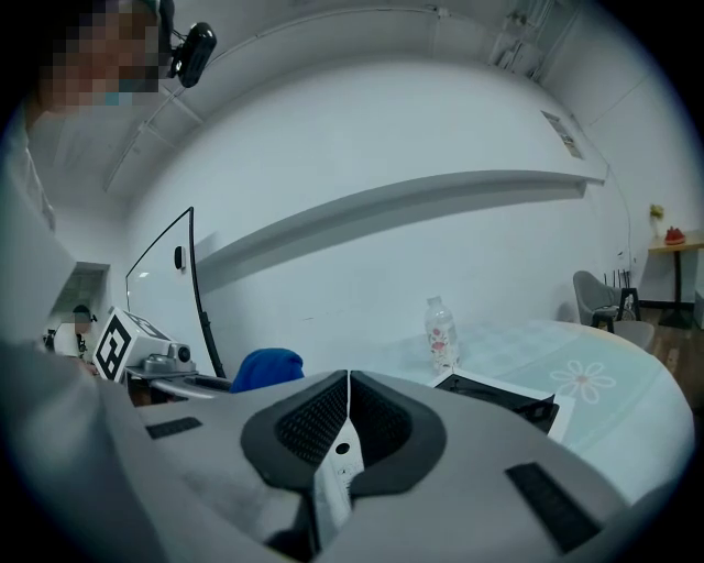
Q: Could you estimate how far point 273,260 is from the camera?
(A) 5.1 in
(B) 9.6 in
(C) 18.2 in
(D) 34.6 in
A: (D)
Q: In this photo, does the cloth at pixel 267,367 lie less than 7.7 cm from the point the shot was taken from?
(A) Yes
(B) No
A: (B)
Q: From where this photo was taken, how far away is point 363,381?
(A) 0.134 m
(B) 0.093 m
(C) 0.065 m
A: (B)
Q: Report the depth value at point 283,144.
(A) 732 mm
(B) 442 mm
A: (A)
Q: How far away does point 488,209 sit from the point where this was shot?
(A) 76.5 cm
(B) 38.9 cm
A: (A)
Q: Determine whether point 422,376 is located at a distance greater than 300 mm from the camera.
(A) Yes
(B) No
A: (A)
